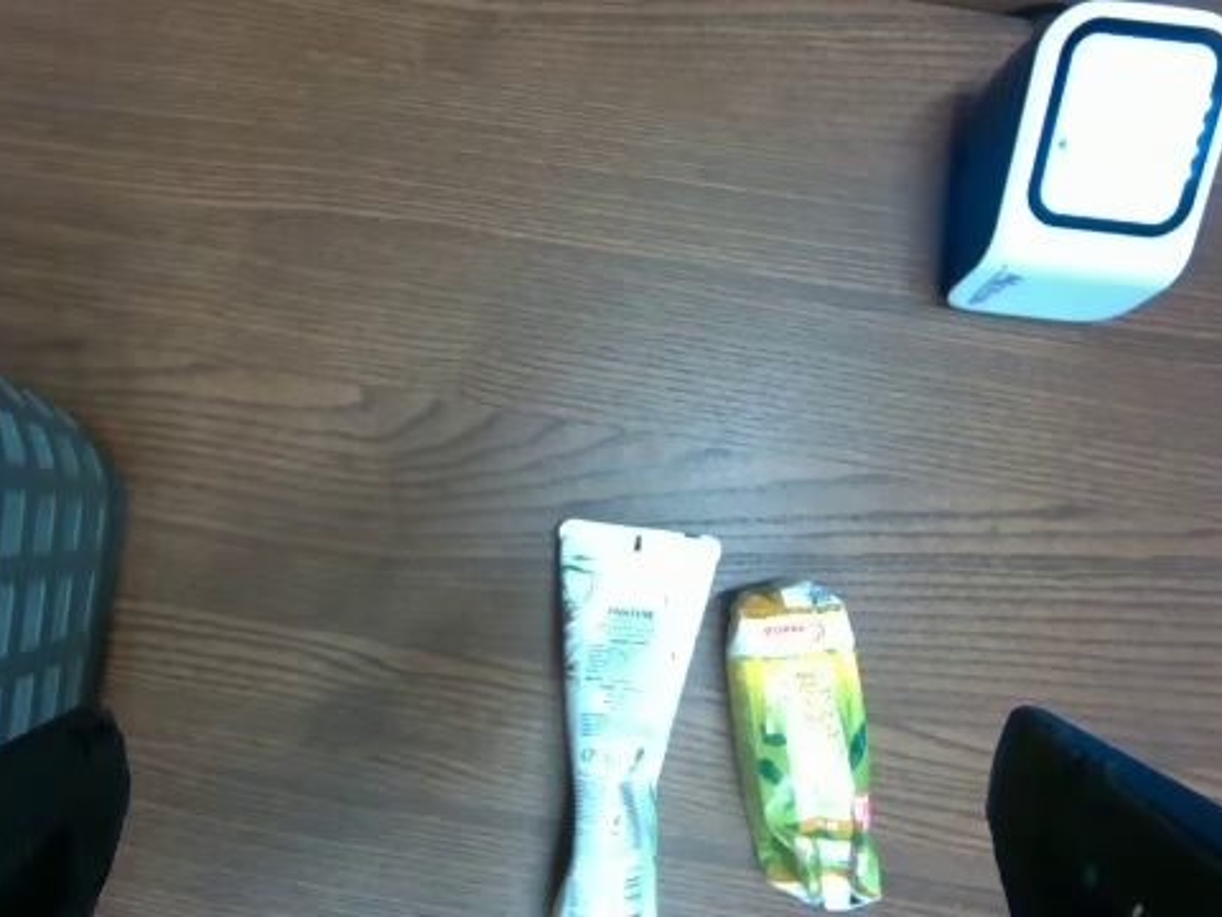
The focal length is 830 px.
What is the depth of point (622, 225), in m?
0.427
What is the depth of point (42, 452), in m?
0.320
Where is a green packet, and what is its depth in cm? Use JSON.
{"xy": [793, 666], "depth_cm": 36.8}
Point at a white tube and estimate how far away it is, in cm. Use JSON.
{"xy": [635, 571], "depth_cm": 39.3}
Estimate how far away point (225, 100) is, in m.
0.433
